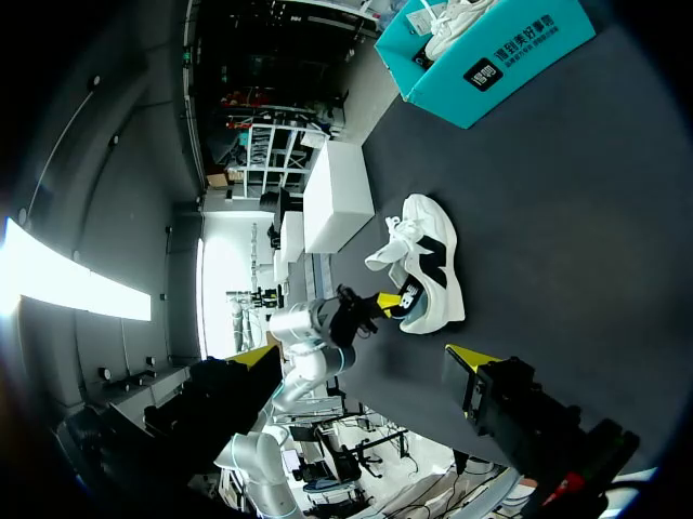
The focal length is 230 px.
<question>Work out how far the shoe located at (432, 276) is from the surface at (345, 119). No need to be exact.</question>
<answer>11 feet</answer>
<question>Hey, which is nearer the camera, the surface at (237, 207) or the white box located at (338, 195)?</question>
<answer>The white box located at (338, 195)</answer>
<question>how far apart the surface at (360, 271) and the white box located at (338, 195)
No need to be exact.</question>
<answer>1 foot</answer>
